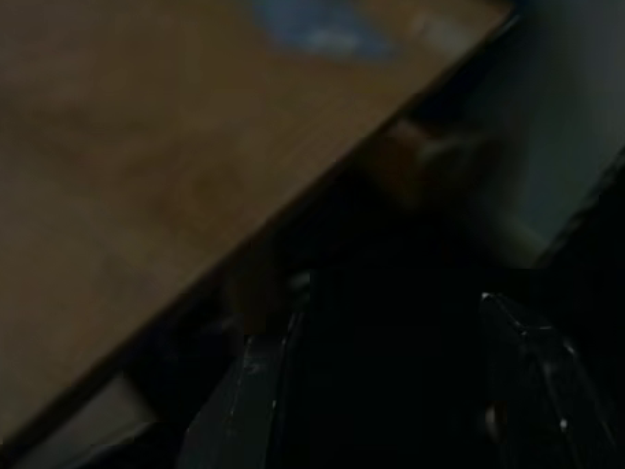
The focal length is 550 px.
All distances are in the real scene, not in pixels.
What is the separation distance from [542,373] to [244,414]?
0.043 meters

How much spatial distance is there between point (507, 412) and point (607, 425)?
0.072 feet

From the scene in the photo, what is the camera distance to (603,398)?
0.247 ft

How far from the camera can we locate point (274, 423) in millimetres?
76

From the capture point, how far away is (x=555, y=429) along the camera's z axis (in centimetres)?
7.1

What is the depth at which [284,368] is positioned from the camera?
8.5cm

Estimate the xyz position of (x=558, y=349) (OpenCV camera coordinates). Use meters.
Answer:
(0.038, 0.018, 0.084)

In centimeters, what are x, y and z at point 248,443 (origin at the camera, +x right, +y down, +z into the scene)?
(-0.8, 2.7, 7.3)

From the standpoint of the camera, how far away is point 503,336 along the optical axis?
3.81 inches

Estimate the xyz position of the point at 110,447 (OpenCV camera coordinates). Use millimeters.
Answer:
(-295, 315, 846)

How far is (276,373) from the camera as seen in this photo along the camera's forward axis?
3.30 inches

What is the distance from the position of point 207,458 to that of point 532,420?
0.151ft

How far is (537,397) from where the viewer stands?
0.256ft

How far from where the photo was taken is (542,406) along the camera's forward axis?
0.250ft

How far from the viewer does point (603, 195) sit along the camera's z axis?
2.779 ft
